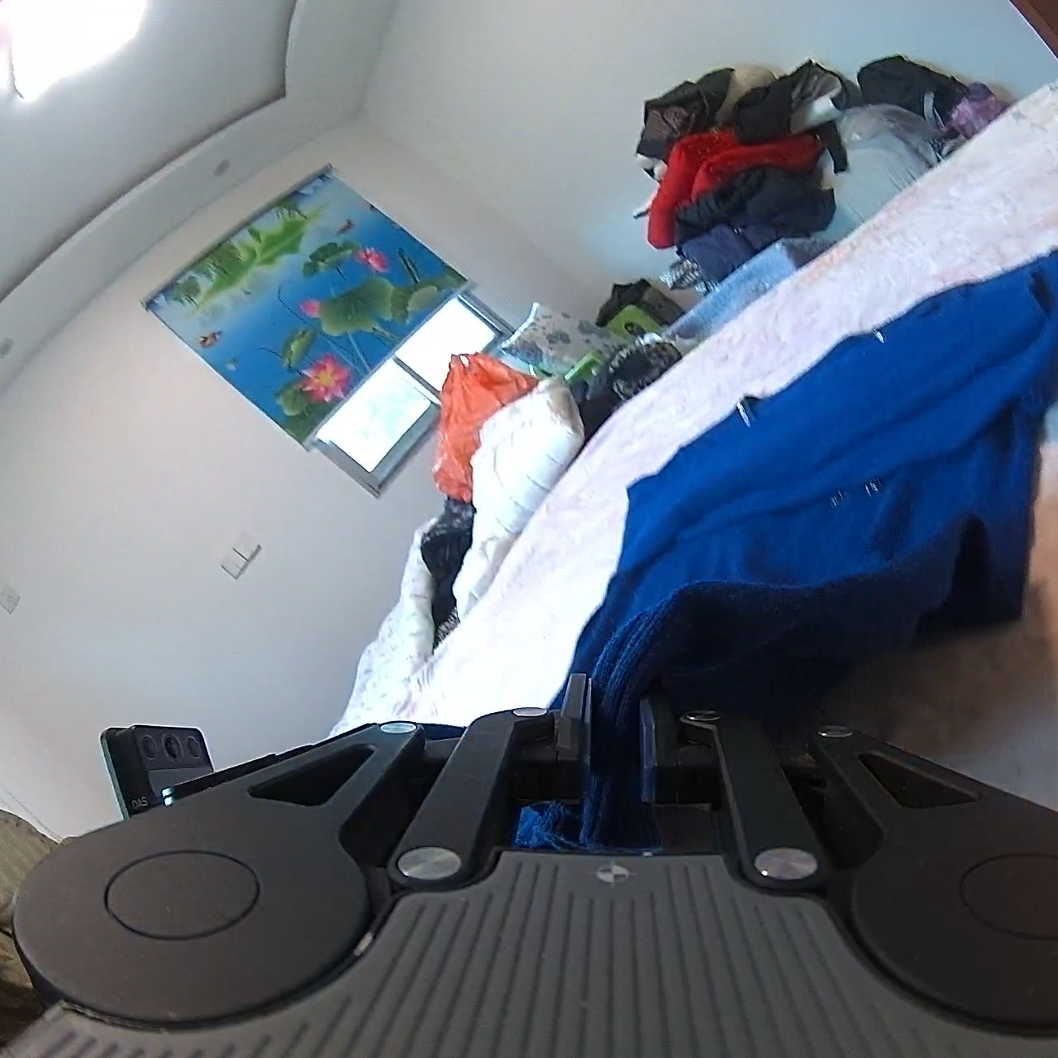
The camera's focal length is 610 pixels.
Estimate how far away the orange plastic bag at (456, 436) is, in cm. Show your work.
True size ≈ 34.5 cm
Opposite edges: (433, 479), (499, 361)
Apparent size = sqrt((499 - 433)^2 + (479 - 361)^2) = 135 px
Distance from the camera = focal length * true size / apparent size = 610 * 34.5 / 135 = 155.9 cm
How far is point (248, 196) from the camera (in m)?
2.362
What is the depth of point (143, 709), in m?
1.813
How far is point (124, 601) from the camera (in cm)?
185.9
